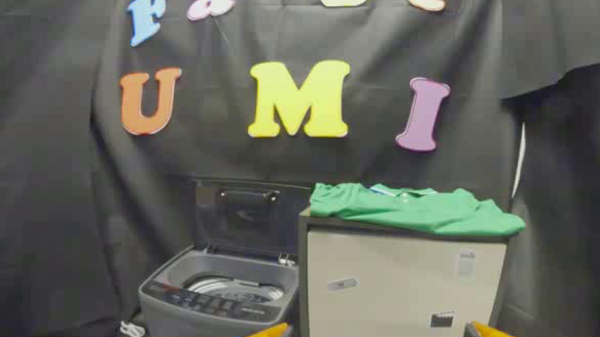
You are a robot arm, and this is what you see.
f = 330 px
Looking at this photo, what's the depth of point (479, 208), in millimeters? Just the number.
575
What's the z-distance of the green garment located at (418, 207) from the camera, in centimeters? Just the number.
57.1
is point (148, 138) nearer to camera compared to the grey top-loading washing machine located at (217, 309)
Nope.
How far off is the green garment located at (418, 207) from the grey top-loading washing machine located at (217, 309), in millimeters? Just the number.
455
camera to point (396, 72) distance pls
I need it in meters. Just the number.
1.108
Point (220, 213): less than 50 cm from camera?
Nope.
